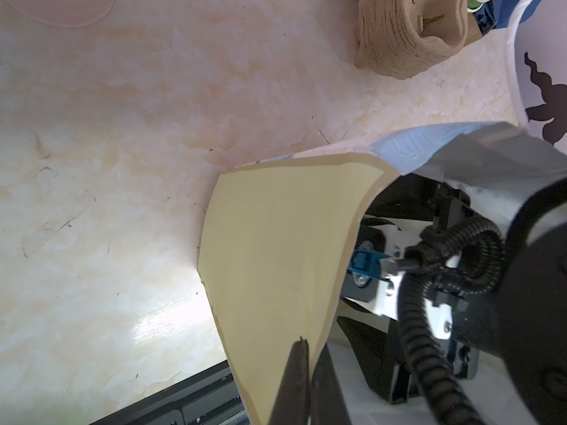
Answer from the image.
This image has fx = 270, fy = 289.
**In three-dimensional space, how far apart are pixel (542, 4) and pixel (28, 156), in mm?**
About 920mm, straight-line.

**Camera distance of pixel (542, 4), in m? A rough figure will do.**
Its depth is about 0.53m.

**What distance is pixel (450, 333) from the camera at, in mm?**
Pixel (450, 333) sits about 151mm away.

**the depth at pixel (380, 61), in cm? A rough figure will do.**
Estimated at 32cm.

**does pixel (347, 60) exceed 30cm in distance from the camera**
yep

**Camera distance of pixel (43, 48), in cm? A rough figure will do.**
About 25cm.

